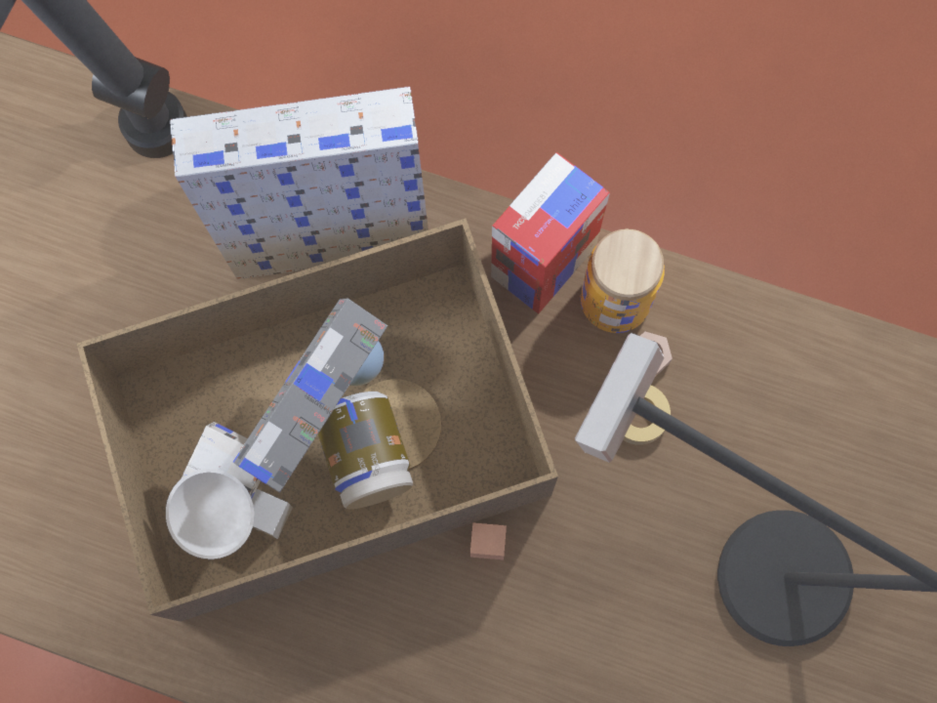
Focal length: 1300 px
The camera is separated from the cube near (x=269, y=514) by 1.2 m.
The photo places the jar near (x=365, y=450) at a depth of 1.2 m.
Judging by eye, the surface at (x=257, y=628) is 1.3 m from the camera.
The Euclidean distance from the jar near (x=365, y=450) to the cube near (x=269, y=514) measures 0.1 m.
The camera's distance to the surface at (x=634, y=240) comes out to 1.2 m.
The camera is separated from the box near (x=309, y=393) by 1.2 m.
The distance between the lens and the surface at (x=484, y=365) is 1.3 m.
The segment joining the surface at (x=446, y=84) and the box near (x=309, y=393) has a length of 1.1 m.
